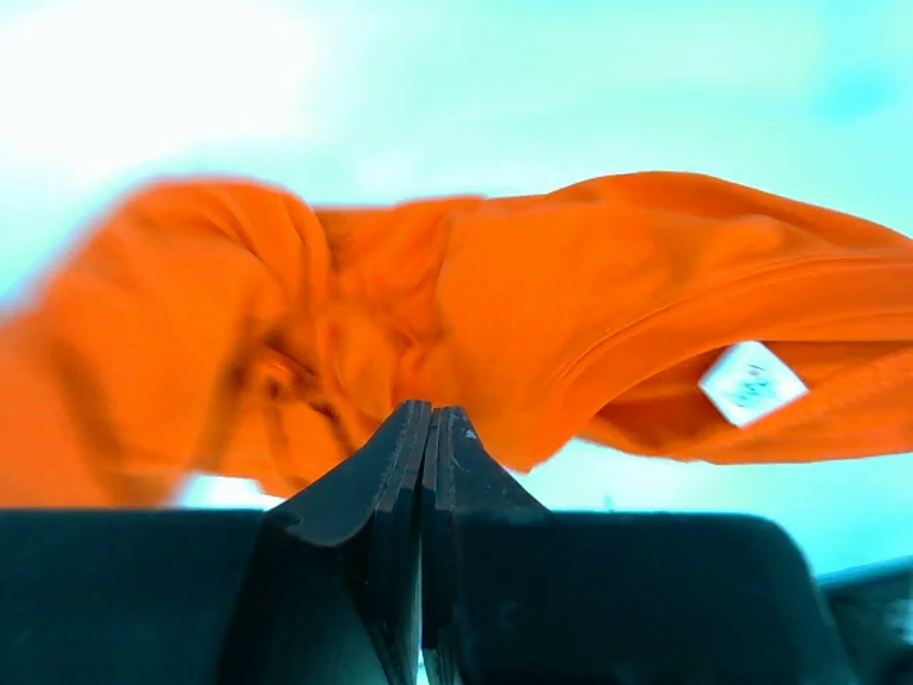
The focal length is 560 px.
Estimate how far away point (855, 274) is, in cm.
18.5
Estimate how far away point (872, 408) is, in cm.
20.0
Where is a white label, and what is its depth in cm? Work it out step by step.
Location: (749, 381)
Endpoints: (723, 415), (779, 358)
Size in the image = sqrt((779 - 723)^2 + (415 - 358)^2) = 80 px
Actual size ≈ 2.7 cm
Distance from the camera = focal length * actual size / size in the image = 560 * 2.7 / 80 = 18.9 cm
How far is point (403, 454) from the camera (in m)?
0.10
